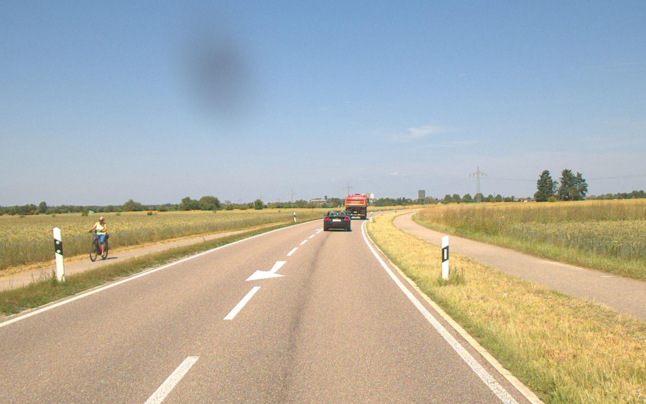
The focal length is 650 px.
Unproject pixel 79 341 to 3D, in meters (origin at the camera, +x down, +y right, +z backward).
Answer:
(1.49, -2.73, -7.39)

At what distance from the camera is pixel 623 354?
266 inches

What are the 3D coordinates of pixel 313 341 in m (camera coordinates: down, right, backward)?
(1.52, -0.11, -7.47)

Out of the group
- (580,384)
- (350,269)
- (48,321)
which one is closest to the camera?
(580,384)

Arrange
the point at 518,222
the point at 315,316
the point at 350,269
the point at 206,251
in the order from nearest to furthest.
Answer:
the point at 315,316 → the point at 350,269 → the point at 206,251 → the point at 518,222

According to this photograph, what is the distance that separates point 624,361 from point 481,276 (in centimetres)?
795

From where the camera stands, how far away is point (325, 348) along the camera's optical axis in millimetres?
7221

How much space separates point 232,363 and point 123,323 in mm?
2804

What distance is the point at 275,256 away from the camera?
64.9 ft

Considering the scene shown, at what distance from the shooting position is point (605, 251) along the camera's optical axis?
20.5m

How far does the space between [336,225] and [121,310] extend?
3179 centimetres

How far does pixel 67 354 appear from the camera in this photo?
680 cm

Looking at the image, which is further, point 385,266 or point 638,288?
point 385,266

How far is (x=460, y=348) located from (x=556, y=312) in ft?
9.47

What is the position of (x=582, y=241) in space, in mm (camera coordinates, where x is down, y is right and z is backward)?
(1337, 9194, -23013)

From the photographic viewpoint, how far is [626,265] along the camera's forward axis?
16.6 metres

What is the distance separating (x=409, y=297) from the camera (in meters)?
11.3

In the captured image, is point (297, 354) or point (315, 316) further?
point (315, 316)

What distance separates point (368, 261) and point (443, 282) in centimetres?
649

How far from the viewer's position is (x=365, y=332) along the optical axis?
810cm

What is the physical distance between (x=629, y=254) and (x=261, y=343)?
14.9 m

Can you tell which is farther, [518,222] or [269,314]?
[518,222]

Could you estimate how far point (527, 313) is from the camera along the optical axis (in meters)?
9.27
